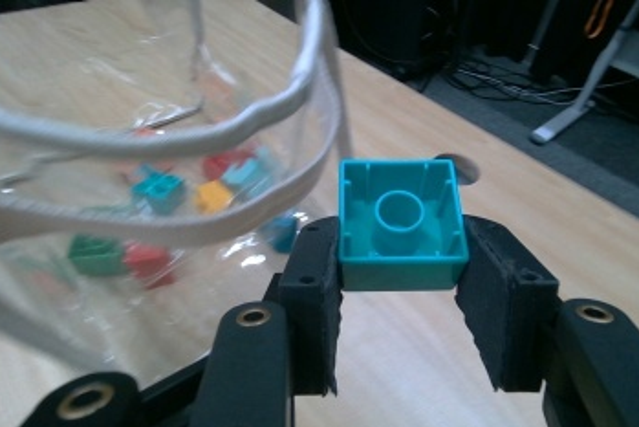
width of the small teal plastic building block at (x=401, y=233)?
The true width of the small teal plastic building block at (x=401, y=233) is 1.1 inches.

